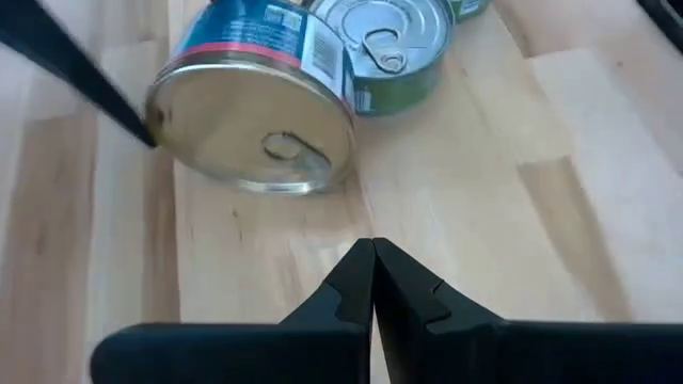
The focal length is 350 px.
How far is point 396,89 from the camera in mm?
180

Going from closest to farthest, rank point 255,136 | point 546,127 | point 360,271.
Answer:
point 360,271, point 255,136, point 546,127

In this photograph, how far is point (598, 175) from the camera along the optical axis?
18.4cm

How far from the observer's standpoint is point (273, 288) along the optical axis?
164 mm

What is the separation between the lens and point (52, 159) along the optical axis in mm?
194

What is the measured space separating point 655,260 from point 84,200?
11.49 inches

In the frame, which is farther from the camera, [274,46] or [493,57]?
[493,57]

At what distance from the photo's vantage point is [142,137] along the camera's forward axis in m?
0.139

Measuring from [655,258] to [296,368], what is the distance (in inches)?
8.02

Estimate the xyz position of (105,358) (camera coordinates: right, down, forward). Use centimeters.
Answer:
(-2.4, 1.7, 3.5)

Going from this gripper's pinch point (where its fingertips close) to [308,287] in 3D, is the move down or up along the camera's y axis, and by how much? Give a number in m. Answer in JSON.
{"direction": "down", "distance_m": 0.025}

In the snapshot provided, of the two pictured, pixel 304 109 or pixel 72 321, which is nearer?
pixel 304 109

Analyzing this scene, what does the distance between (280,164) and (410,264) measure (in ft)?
0.298

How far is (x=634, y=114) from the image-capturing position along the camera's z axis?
19.8 centimetres

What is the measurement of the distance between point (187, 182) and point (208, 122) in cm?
6.5

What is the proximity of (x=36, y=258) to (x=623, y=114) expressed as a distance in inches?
12.88

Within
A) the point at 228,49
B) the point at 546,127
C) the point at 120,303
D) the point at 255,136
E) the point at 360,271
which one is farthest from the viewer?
the point at 546,127

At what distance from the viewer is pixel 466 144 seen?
7.58 inches

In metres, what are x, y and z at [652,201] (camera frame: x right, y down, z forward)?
(0.160, 0.003, 0.177)

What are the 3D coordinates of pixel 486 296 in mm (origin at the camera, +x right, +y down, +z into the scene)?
(66, 47, 161)

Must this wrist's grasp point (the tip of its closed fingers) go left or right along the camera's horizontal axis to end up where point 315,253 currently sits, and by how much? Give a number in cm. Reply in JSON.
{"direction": "left", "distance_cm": 2.4}

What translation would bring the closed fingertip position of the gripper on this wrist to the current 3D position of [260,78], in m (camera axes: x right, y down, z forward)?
(-0.038, -0.059, 0.007)

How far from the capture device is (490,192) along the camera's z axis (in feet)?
0.594

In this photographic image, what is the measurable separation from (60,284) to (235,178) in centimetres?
10.0

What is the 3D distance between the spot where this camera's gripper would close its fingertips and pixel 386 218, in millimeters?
69

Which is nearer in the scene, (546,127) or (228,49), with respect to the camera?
(228,49)

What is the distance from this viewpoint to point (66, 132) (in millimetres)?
201
